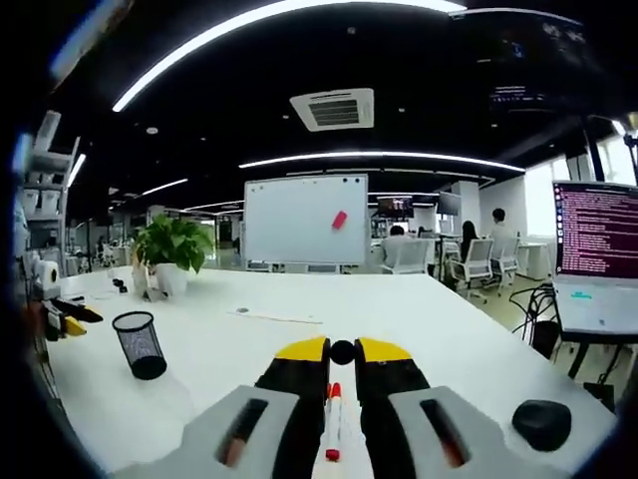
[request] Which one is farther, camera-wise: the surface at (450,277) or the surface at (427,144)?
[reply] the surface at (427,144)
[request] How long would a straight line from the surface at (276,263) to the surface at (427,144) be?
[reply] around 389 cm
[request] From where the camera stands, is the surface at (276,263) or the surface at (230,355) closer?
[reply] the surface at (230,355)
[request] Depth estimate for the surface at (280,284), please.
[reply] around 92 cm
[request] Which is closer to where the photo was taken from, the surface at (402,244) or the surface at (334,203)?
[reply] the surface at (334,203)
[request] How far apart are the surface at (334,203) and the surface at (450,277) in real space, point to point?
[reply] around 255 cm
